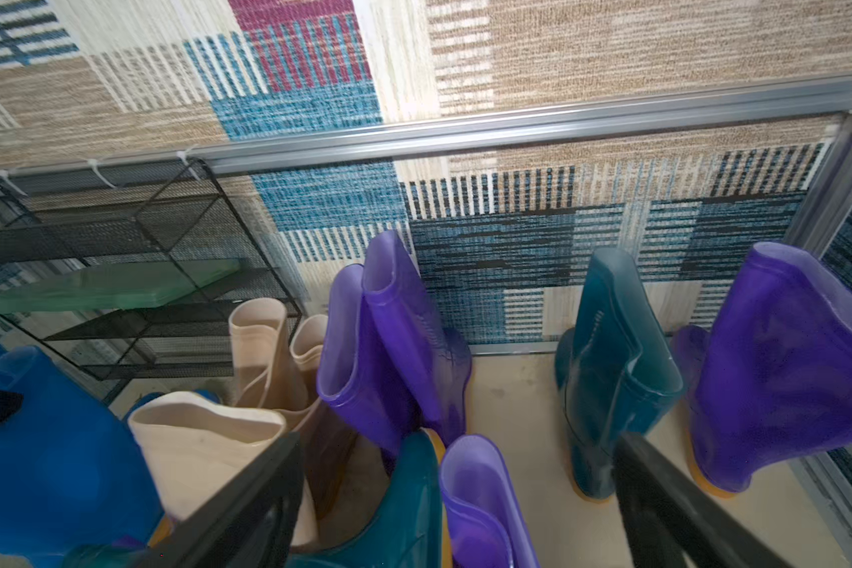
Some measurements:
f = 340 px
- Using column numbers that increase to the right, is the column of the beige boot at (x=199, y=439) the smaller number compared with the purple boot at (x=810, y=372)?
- yes
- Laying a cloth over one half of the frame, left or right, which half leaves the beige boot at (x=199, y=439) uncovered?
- right
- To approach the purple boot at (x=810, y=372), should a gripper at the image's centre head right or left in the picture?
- right
